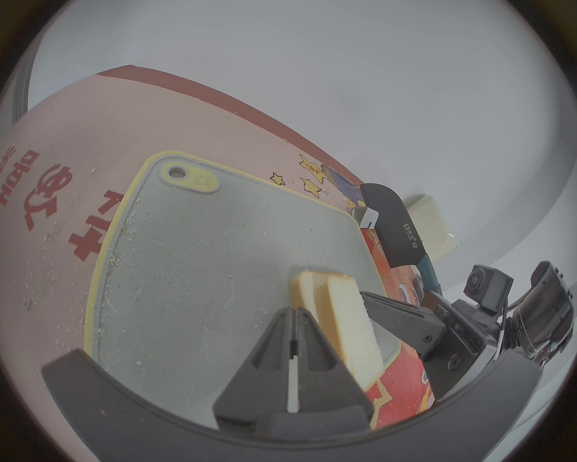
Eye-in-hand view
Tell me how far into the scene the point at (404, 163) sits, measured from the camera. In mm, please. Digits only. 422
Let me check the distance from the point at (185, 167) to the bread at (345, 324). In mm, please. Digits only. 150
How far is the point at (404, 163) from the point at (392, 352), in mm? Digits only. 537
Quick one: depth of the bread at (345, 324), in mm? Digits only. 72
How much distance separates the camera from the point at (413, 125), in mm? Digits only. 319
